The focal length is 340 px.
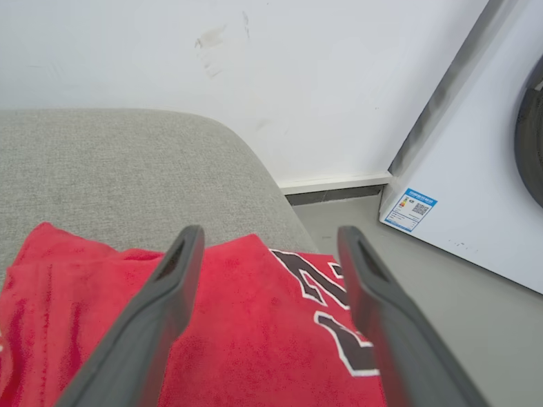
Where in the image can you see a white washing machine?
[466,179]

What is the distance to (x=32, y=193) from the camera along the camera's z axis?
22.0 cm

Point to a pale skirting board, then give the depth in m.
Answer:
[333,182], 0.816 m

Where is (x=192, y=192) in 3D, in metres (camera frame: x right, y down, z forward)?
(-0.063, -0.009, 0.269)

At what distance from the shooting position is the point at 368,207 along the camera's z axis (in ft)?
3.301

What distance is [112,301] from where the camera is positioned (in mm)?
142

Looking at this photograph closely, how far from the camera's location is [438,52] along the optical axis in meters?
0.660

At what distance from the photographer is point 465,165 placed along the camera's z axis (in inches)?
27.68

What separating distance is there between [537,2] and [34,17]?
0.683 meters

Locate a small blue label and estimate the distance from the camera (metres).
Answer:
(410,210), 0.831 metres

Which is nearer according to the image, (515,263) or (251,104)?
(251,104)

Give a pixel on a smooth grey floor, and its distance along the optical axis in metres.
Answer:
(480,330), 0.826 metres

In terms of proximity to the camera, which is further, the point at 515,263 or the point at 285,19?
the point at 515,263

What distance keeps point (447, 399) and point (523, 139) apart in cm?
69.8

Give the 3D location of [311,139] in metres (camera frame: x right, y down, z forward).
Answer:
(0.081, -0.130, 0.694)

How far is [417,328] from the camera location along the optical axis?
70 mm

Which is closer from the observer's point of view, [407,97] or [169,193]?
[169,193]

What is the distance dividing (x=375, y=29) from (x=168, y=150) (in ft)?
1.483

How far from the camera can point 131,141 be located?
0.978 ft

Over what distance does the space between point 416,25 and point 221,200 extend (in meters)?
0.535

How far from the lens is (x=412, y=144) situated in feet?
2.605
